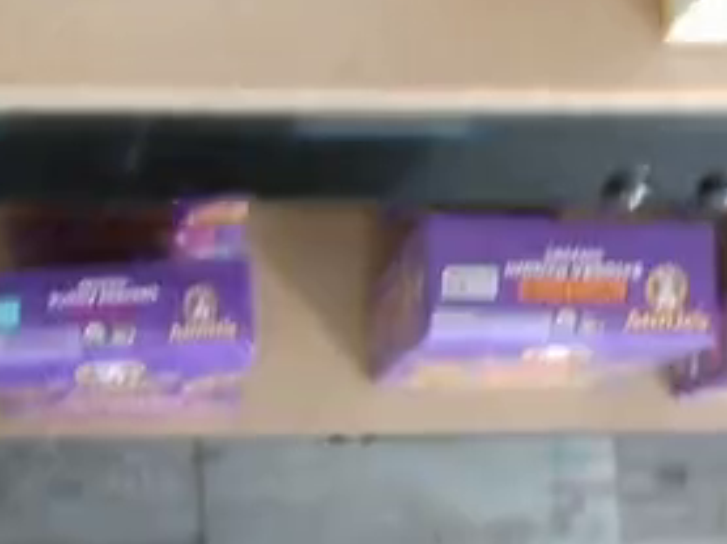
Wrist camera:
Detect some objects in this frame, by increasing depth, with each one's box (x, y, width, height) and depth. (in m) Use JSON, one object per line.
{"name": "purple snack box", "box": [369, 214, 348, 176], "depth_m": 0.760}
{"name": "purple snack box", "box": [170, 196, 81, 63], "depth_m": 0.887}

